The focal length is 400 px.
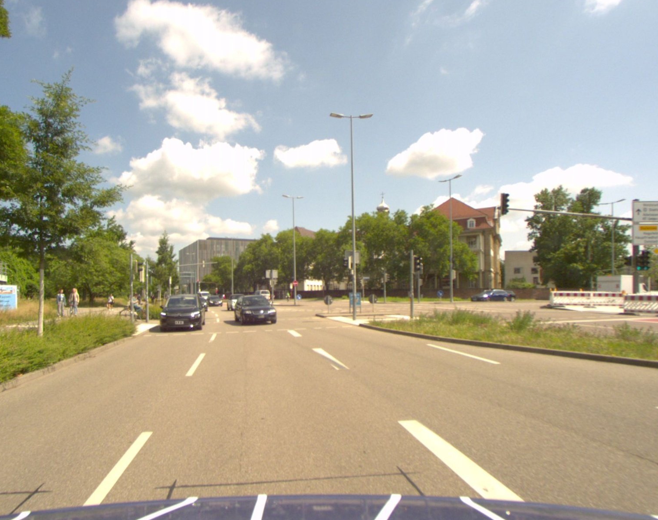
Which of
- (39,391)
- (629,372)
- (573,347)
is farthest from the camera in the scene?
(573,347)

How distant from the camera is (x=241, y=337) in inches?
561

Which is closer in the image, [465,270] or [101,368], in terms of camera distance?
[101,368]

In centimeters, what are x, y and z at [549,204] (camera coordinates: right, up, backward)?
(4189, 1037, -8805)

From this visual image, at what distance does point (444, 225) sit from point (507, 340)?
72.8 m

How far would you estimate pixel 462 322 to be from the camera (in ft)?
51.2

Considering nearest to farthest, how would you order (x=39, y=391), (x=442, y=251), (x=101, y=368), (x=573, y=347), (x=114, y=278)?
1. (x=39, y=391)
2. (x=101, y=368)
3. (x=573, y=347)
4. (x=114, y=278)
5. (x=442, y=251)

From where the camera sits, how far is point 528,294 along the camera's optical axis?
80015 mm

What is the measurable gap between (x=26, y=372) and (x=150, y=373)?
240 centimetres

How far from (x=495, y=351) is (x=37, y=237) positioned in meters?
11.5

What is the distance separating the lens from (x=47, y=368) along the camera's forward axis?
737 cm

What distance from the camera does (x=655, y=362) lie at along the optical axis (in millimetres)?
8802

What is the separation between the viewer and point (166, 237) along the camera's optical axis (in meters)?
27.3

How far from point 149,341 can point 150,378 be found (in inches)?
267

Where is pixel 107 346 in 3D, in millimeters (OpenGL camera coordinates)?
(-6959, -2686, -11183)

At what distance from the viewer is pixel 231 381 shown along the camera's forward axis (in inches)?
283

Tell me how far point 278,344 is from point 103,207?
6468 mm

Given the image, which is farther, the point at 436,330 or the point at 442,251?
the point at 442,251

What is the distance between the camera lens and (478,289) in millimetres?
81250

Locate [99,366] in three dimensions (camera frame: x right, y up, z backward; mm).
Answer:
(-5653, -2592, -8684)

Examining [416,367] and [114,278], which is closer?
[416,367]

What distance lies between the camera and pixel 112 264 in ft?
134

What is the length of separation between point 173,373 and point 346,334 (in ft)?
25.3
